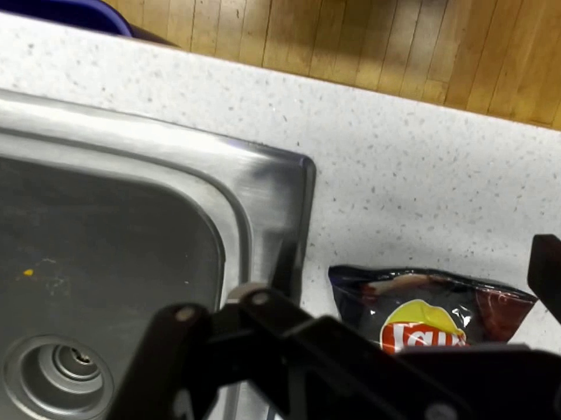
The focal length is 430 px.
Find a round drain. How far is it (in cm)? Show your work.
Location: (56, 372)
Edge pixels: (4, 378), (111, 378)
Span in the image = 111 - 4 = 107 px
Actual span ≈ 11.8 cm
Depth = focal length × actual span / span in the image = 430 × 11.8 / 107 = 47.4 cm
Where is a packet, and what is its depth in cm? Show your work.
Location: (409, 307)
Edge pixels: (338, 308), (525, 315)
Span in the image = √((525 - 338)² + (315 - 308)²) = 187 px
Actual span ≈ 11.6 cm
Depth = focal length × actual span / span in the image = 430 × 11.6 / 187 = 26.7 cm
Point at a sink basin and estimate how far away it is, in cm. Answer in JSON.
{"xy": [129, 212], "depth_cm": 39.1}
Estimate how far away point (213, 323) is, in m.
0.11
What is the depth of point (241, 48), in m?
1.07
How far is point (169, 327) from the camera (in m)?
0.10
